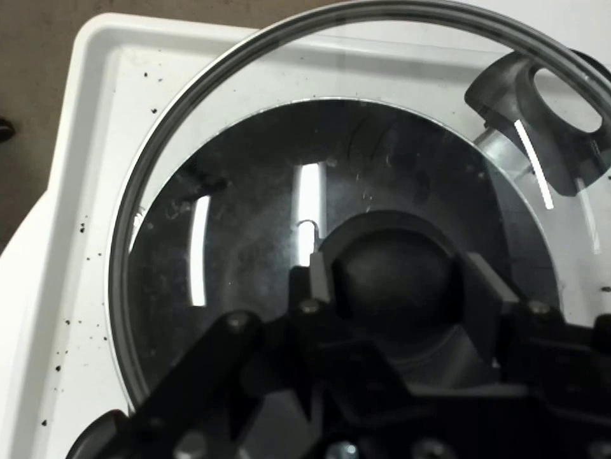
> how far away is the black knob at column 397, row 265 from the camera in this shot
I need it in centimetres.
15.3 cm
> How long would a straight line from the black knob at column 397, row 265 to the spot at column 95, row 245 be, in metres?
0.318 m
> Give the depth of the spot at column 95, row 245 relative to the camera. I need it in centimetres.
39.4 cm
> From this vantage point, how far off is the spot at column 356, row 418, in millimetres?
84 mm
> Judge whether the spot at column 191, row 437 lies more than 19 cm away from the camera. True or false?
false
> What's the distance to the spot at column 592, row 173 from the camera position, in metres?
0.246 m
